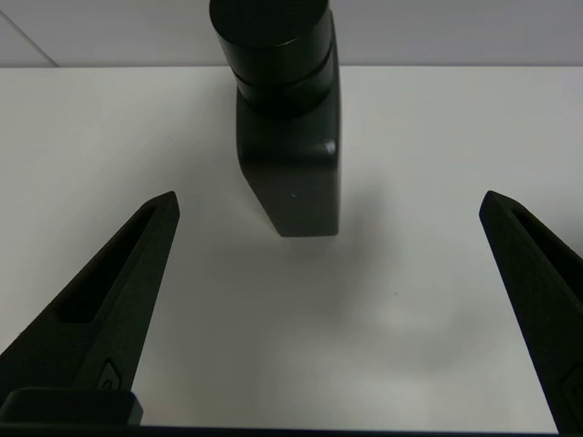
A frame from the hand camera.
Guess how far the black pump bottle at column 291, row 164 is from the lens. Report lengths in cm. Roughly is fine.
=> 13 cm
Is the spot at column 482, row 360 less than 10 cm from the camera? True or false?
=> false
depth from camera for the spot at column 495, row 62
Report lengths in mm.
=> 271 mm
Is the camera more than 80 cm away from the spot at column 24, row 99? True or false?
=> false
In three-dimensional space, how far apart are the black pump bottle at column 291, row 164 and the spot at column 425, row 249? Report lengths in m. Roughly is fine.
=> 0.14 m
